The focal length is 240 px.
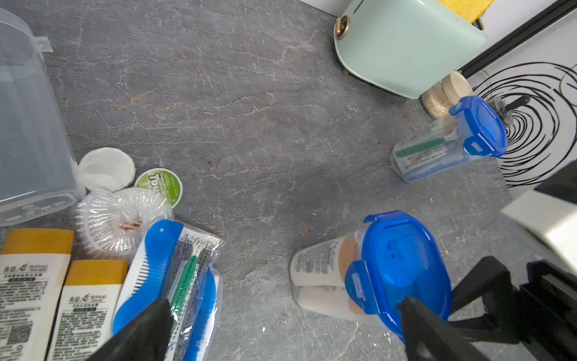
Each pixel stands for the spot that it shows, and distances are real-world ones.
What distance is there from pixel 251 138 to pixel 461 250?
43.9cm

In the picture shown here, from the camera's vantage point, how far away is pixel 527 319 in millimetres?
198

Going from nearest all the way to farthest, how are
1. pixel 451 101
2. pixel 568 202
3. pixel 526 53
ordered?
pixel 568 202
pixel 451 101
pixel 526 53

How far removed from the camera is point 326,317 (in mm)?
304

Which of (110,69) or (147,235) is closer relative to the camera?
(147,235)

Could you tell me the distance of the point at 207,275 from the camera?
246 mm

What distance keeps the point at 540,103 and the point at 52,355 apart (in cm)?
99.7

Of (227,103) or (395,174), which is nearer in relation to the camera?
(227,103)

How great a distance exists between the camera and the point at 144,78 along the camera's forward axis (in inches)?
11.30

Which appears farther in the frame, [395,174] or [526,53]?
[526,53]

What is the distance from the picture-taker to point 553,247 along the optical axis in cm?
12.7

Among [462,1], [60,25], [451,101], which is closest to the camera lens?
[60,25]

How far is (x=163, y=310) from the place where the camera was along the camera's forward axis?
9.1 centimetres

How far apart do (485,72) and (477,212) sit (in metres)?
0.480

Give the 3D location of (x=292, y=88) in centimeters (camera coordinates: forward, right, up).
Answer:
(39.7, 0.5, 14.3)

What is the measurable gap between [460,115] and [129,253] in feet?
1.428

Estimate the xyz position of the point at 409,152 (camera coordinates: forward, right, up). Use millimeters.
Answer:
(421, 207, 45)

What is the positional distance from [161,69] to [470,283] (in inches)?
15.20

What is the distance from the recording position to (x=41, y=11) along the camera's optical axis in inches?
10.06

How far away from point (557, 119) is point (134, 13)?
3.036 ft

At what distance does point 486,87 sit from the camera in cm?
74.8

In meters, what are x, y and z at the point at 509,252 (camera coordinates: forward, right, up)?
(0.545, 0.479, -0.145)

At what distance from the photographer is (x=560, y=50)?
61.1 cm
